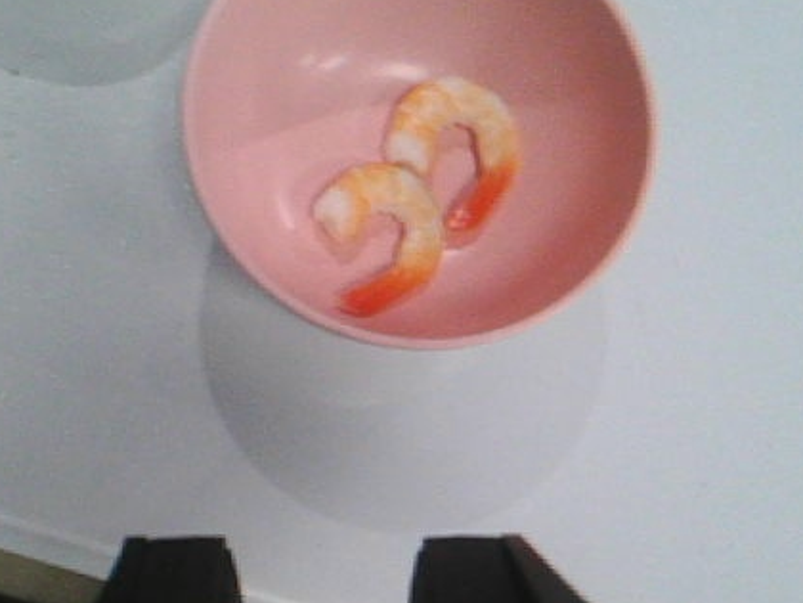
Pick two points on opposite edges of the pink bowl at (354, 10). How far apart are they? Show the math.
Real span: about 13.3 cm
Opposite edges: (184, 132), (651, 132)
Apparent span = 651 - 184 = 467 px
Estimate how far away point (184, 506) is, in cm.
29.6
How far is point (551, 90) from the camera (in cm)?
30.2
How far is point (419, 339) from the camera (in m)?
0.250
